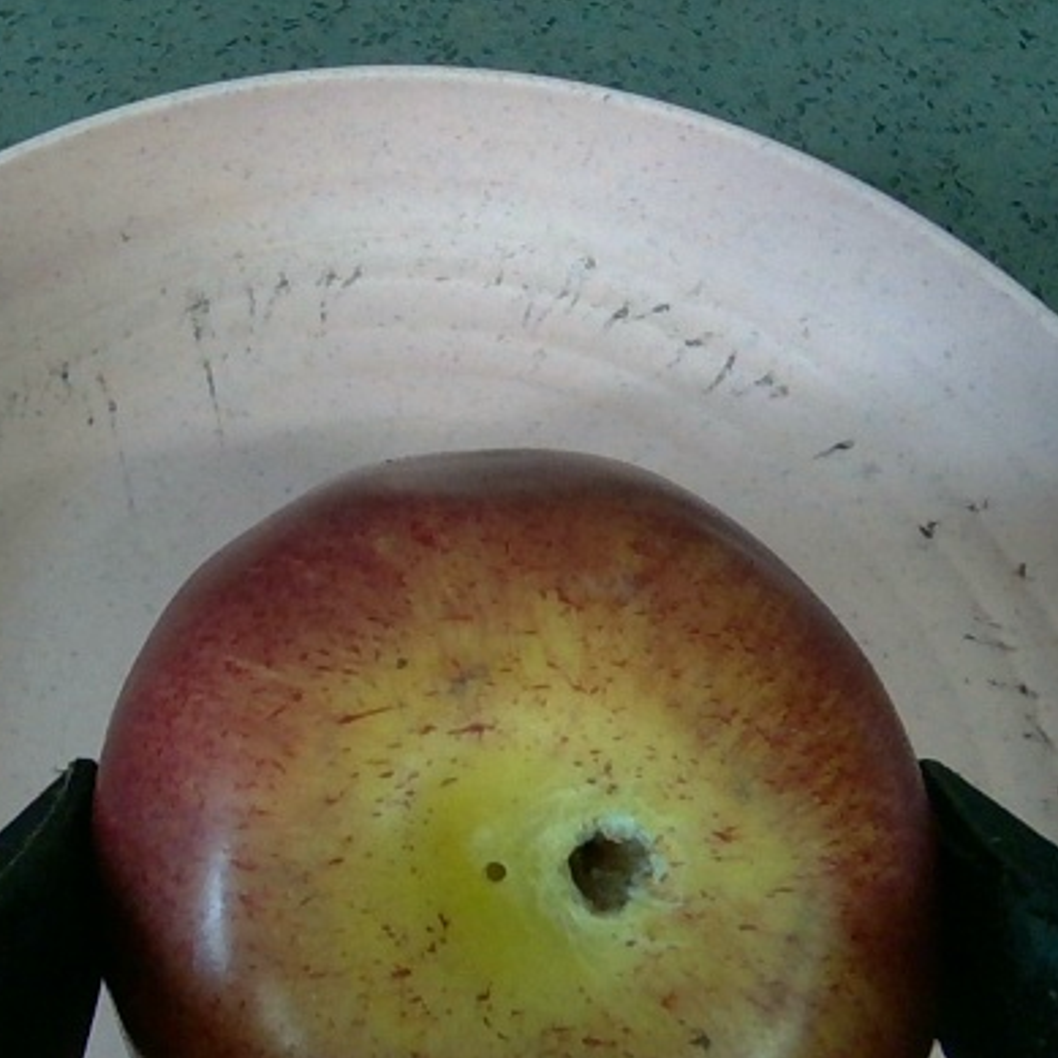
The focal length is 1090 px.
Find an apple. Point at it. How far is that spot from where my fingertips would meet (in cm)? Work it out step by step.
Where the fingertips would meet: pixel (488, 805), depth ≈ 10.2 cm
Apple: pixel (512, 825), depth ≈ 7.7 cm
Ahead = object depth - fingertip depth = 7.7 - 10.2 = -2.5 cm
Right of the fingertips ≈ 0.0 cm
Down from the fingertips ≈ -0.4 cm
Distance = √(ahead² + right² + down²) = √((-2.5)² + 0.0² + (-0.4)²) = 2.5 cm
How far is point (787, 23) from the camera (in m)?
0.22
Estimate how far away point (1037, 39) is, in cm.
22.3
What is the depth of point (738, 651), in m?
0.08
